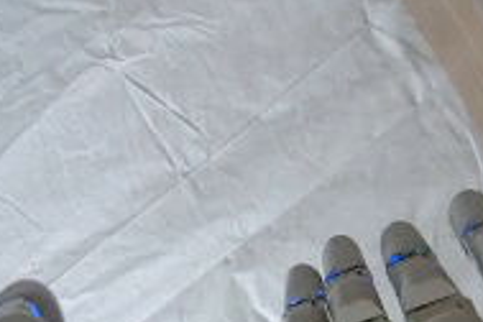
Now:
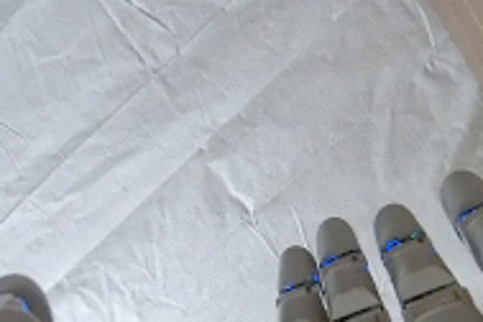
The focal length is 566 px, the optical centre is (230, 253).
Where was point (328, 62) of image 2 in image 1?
[368, 180]
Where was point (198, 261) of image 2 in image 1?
out of view
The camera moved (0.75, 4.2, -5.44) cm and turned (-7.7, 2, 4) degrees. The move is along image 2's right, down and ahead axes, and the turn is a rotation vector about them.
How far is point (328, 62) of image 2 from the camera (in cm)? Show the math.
In image 1: (368, 180)
Lens distortion: small, but non-square pixels can throw off triangulation
Depth ≈ 71.6 cm
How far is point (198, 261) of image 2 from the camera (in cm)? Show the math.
In image 1: out of view, so can't triangulate
Depth ≈ 78.7 cm
